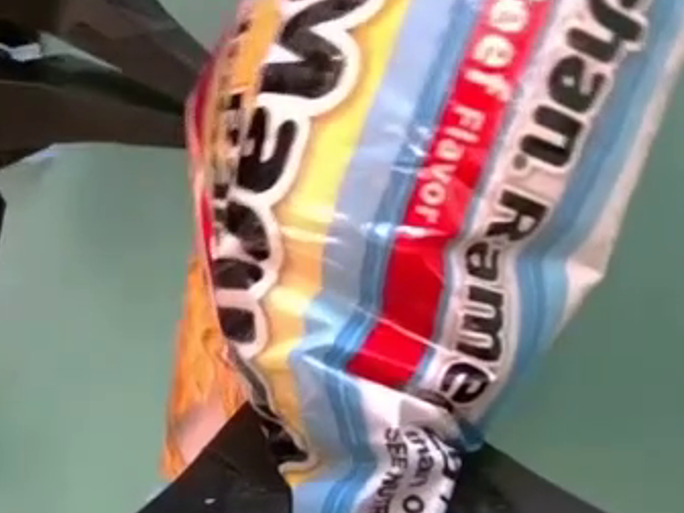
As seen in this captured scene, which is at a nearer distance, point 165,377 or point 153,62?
point 153,62

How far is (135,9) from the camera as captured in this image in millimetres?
161

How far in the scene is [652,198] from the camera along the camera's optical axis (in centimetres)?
12.0

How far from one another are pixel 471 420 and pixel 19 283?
0.29 metres

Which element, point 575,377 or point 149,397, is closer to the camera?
point 575,377

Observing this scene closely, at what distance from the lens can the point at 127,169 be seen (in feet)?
0.80

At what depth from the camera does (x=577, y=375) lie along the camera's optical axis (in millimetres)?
125

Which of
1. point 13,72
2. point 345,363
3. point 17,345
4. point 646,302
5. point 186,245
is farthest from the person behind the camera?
point 17,345

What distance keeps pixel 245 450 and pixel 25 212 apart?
0.898 ft

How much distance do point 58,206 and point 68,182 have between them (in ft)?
0.05

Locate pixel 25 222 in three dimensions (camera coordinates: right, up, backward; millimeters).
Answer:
(-151, 16, -305)

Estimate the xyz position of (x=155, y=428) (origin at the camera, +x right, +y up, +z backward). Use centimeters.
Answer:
(-6.3, -5.8, -21.7)

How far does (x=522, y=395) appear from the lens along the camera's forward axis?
13.2 cm

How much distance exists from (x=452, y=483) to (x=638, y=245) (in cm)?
7.2

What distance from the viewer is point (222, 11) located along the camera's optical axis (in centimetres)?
21.0

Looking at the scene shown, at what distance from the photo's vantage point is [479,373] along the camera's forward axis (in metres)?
0.07

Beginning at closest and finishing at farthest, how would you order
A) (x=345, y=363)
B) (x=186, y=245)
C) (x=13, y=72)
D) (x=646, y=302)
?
(x=345, y=363) → (x=646, y=302) → (x=13, y=72) → (x=186, y=245)

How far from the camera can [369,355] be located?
71mm

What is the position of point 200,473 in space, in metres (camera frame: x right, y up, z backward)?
(-0.015, -0.023, -0.069)

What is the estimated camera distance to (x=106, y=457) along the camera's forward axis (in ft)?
0.78

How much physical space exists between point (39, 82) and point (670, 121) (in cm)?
13.3

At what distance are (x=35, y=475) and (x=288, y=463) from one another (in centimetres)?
25.6

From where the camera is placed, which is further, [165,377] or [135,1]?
[165,377]
